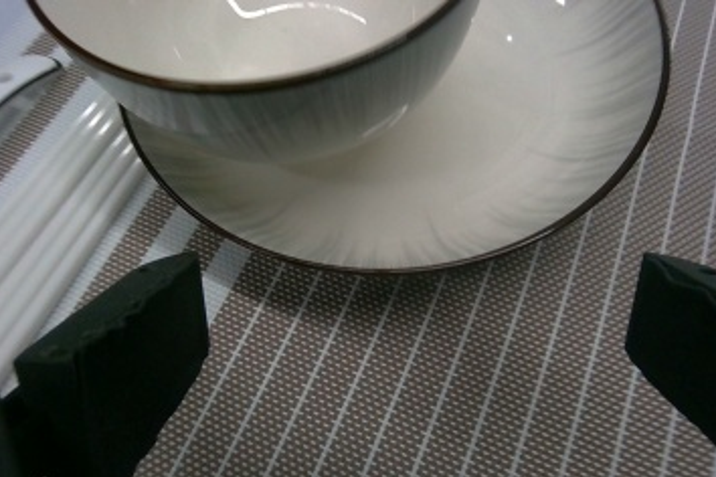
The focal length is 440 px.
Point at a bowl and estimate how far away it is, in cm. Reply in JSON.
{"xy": [282, 79], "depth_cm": 8.4}
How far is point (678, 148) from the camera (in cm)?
15.9
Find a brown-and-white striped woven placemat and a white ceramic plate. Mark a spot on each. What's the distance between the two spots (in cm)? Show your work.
Brown-and-white striped woven placemat: pixel (452, 376), depth ≈ 13.3 cm
White ceramic plate: pixel (520, 142), depth ≈ 15.3 cm
Difference across the image ≈ 8.0 cm
Depth difference = 15.3 - 13.3 = 2.0 cm
Straight-line distance = sqrt(difference across the image^2 + depth difference^2) = sqrt(8.0^2 + 2.0^2) = 8.2 cm
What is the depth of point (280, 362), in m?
0.136
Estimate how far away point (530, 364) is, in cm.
13.4
